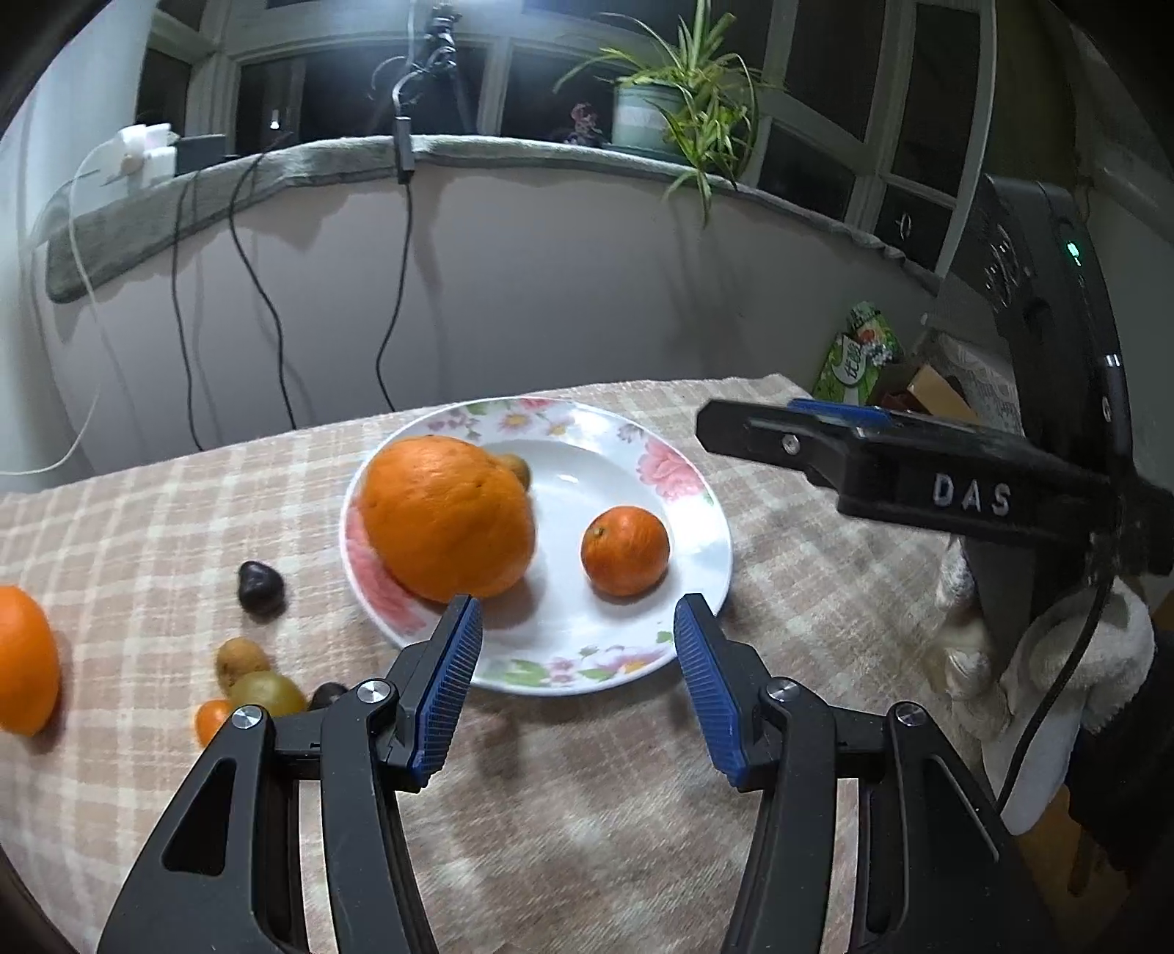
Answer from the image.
Of the two objects the dark fruit located at (259, 585) and the small orange located at (626, 551), which is shorter lengthwise in real life?
[1] the small orange [2] the dark fruit
2
With the plate located at (690, 507) as the fixed target, is the brown fruit located at (241, 661) moved down or up in the image?
[1] up [2] down
1
Compared to the big orange located at (448, 518), is the green fruit located at (268, 694) down or up on screen?
[1] up [2] down
2
To reach the plate located at (690, 507), which way would the brown fruit located at (241, 661) need to slide across the image, right or left?
[1] left [2] right
2
The small orange located at (626, 551) is the target. Which way does the brown fruit located at (241, 661) have to move in the image to reach it, right or left?
[1] left [2] right
2
With respect to the camera, is the small orange located at (626, 551) moved farther or closer when it's brought to the green fruit located at (268, 694)?
[1] farther [2] closer
2
Relative to the plate located at (690, 507), is the green fruit located at (268, 694) farther from or closer to the camera?
[1] closer [2] farther
1
On the image's horizontal axis, does the big orange located at (448, 518) fall left or right of the brown fruit located at (241, 661)?
[1] left [2] right
2
